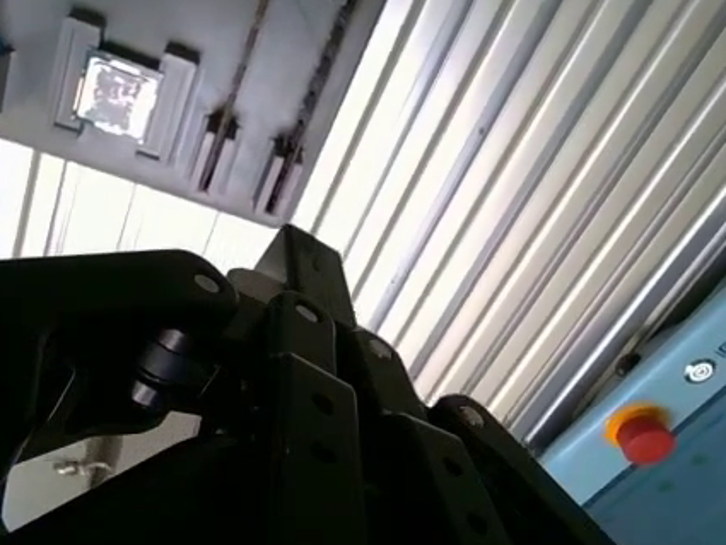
Hey, how wide's the processor chip?
Answer: Somewhere near 3.7 cm.
What's the camera's distance to the processor chip?
Answer: It's 32.7 cm away.
